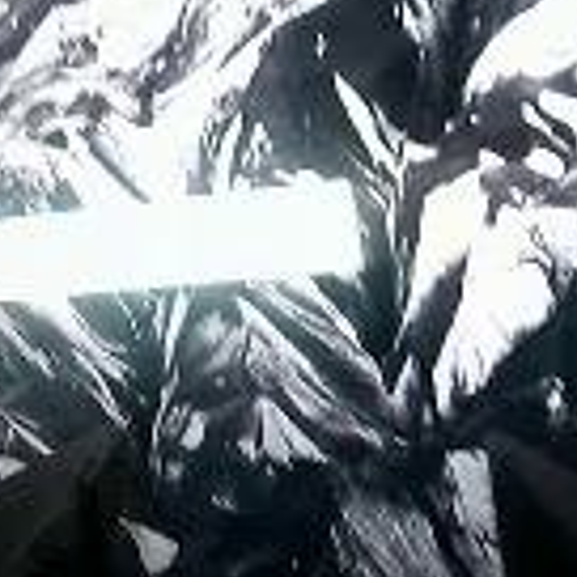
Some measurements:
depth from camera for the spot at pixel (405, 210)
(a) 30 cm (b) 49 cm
(a) 30 cm
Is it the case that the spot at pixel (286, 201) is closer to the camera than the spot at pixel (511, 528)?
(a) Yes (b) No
(b) No
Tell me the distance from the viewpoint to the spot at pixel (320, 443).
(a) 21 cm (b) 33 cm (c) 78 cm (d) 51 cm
(b) 33 cm
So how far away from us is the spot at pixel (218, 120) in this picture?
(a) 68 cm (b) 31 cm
(b) 31 cm
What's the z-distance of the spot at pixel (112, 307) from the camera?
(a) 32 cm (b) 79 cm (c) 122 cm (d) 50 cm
(a) 32 cm
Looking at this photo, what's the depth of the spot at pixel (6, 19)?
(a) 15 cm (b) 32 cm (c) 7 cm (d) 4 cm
(b) 32 cm
